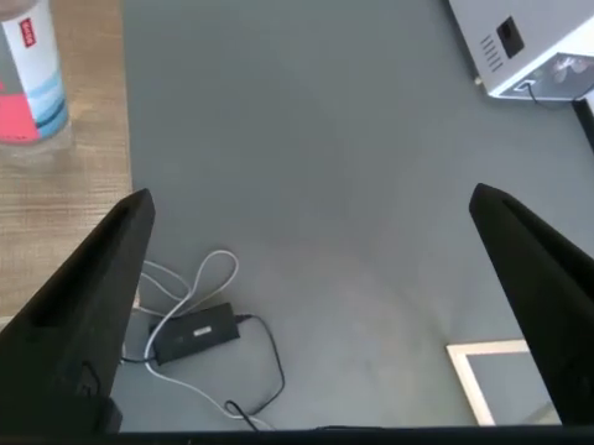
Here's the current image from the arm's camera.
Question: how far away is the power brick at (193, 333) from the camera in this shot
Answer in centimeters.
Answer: 96.6

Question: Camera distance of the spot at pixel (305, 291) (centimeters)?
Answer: 113.5

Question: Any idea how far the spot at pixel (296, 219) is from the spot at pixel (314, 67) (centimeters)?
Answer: 59.1

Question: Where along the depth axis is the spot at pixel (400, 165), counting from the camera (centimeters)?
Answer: 145.0

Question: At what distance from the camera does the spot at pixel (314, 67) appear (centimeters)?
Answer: 143.2

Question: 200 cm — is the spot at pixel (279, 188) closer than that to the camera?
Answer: Yes.

